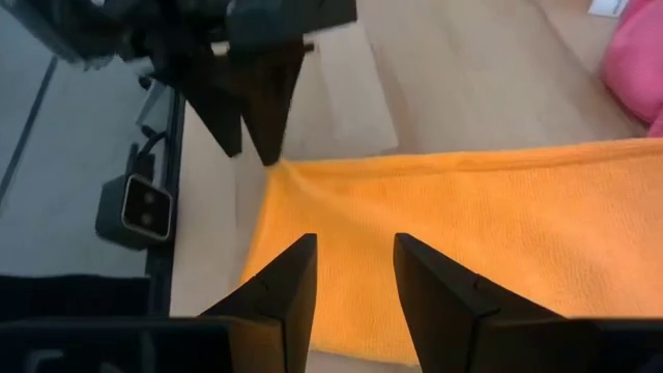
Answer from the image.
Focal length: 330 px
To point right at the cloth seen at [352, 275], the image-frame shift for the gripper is down.
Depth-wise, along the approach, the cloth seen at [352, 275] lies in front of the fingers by 0.09 meters.
